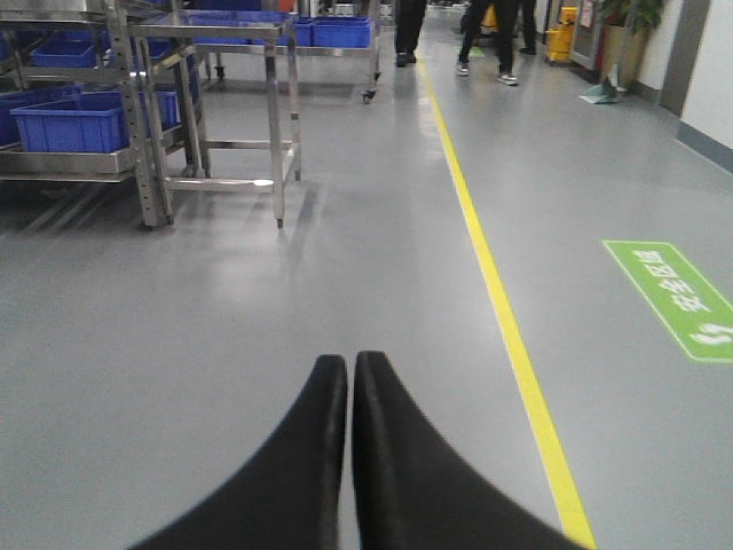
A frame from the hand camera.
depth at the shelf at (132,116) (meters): 2.1
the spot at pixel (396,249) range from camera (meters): 2.2
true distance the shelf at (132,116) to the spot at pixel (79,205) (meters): 0.6
